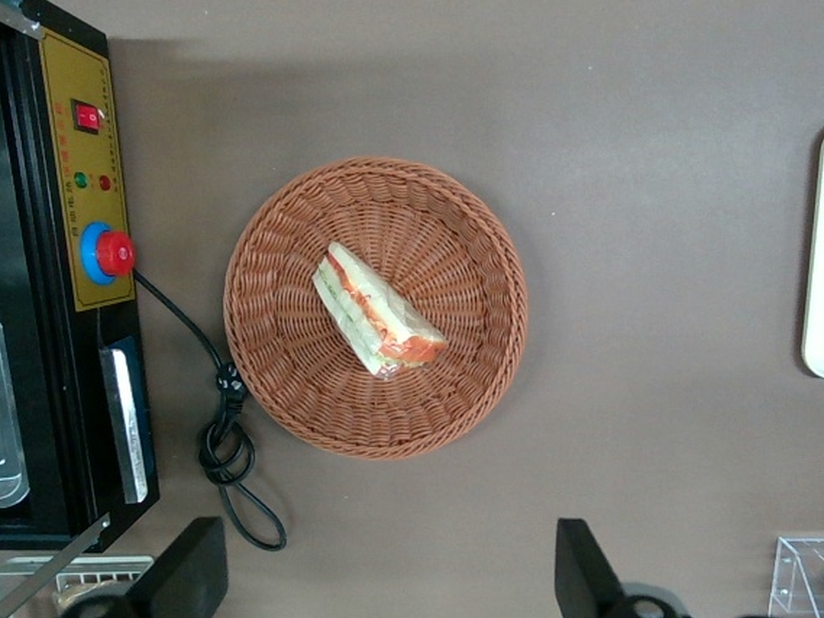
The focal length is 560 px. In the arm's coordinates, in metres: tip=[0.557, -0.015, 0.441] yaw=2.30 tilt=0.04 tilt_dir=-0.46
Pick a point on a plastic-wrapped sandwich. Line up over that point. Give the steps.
Plastic-wrapped sandwich: at (385, 332)
Spot straight below the gripper: (434, 332)
Gap right in the picture: about -0.039 m
Gap up in the picture: about 0.011 m
Picture right, in the arm's axes = (cos(yaw), sin(yaw)) = (cos(2.30), sin(2.30)) = (-0.666, 0.746)
Picture up, in the arm's axes = (-sin(yaw), cos(yaw)) = (-0.746, -0.666)
Move = gap right * picture right + gap up * picture up = -0.039 * (-0.666, 0.746) + 0.011 * (-0.746, -0.666) = (0.018, -0.036) m
Goal = tip + move = (0.557, -0.015) + (0.018, -0.036) = (0.575, -0.051) m
Distance to move = sqrt(0.018^2 + (-0.036)^2) = 0.040 m
Lined up before moving (within 0.02 m)? 0.040 >= 0.02, so no
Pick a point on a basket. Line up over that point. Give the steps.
Basket: at (401, 216)
Spot straight below the gripper: (434, 332)
Gap right in the picture: about -0.032 m
Gap up in the picture: about 0.110 m
Picture right, in the arm's axes = (cos(yaw), sin(yaw)) = (cos(2.30), sin(2.30)) = (-0.666, 0.746)
Picture up, in the arm's axes = (-sin(yaw), cos(yaw)) = (-0.746, -0.666)
Move = gap right * picture right + gap up * picture up = -0.032 * (-0.666, 0.746) + 0.110 * (-0.746, -0.666) = (-0.061, -0.097) m
Goal = tip + move = (0.557, -0.015) + (-0.061, -0.097) = (0.496, -0.112) m
Distance to move = sqrt((-0.061)^2 + (-0.097)^2) = 0.115 m
Lined up before moving (within 0.02 m)? 0.115 >= 0.02, so no
